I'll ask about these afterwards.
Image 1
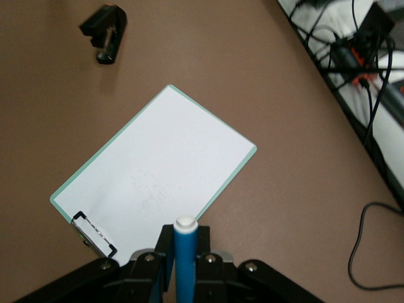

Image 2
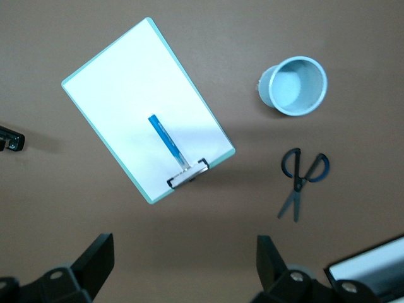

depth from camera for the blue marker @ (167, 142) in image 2 It's 19.3in away.
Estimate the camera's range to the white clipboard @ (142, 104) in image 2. 19.2in.
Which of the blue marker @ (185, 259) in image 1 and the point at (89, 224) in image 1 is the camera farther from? The point at (89, 224) in image 1, I'd say.
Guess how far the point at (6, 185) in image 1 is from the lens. About 17.3in.
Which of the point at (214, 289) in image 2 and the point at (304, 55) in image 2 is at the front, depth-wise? The closer one is the point at (304, 55) in image 2.
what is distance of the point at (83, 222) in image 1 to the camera I'd say 15.8in.
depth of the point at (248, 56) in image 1 Maybe 20.1in.
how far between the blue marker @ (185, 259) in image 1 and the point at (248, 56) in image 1 I get 18.1in.
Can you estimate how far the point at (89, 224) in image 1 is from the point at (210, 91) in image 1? 12.7in or so.
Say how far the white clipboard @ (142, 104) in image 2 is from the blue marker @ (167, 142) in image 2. About 3.6in, straight-line.
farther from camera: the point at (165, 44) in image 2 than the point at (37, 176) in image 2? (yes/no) no
